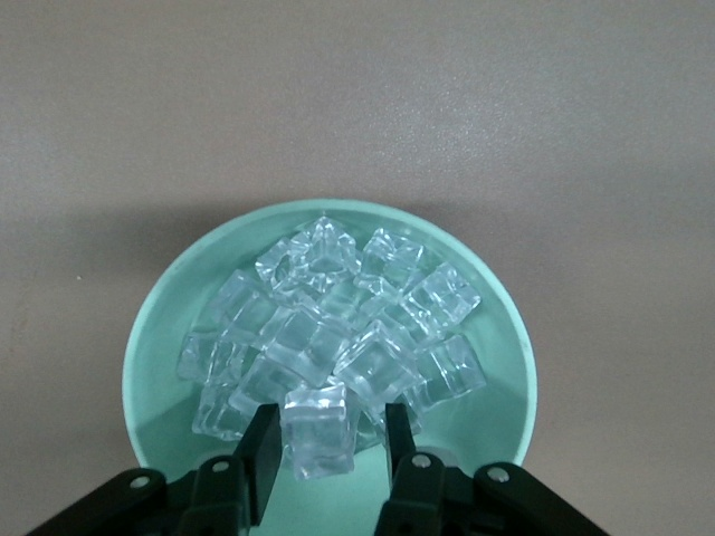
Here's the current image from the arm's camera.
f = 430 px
Operator: In three-dimensional space, how far apart are pixel (x=70, y=458) and pixel (x=117, y=308) (m)? Return JSON.
Robot: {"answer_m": 0.080}
Operator: In three-dimensional space, how far apart are the mint-green bowl at (x=156, y=336) and the ice at (x=334, y=325) (m)? Return JSON.
Robot: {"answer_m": 0.061}
Operator: In three-dimensional space, how far apart are pixel (x=575, y=338) and pixel (x=187, y=450) (m)? Return JSON.
Robot: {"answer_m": 0.167}
Operator: In three-dimensional space, how far apart are pixel (x=360, y=257) and pixel (x=344, y=163) (m)? Return JSON.
Robot: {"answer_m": 0.047}
Operator: Give me the depth of the ice at (x=334, y=325). Use m. Return JSON.
Robot: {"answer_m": 0.158}
Operator: Depth estimate for the mint-green bowl at (x=156, y=336), please. Use m. Return JSON.
Robot: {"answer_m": 0.147}
Operator: How far is pixel (x=117, y=308) from where the picture was taken (m)? Return JSON.
Robot: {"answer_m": 0.190}
Operator: How far from the camera would you say pixel (x=344, y=163) is (m)? Return JSON.
Robot: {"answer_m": 0.178}
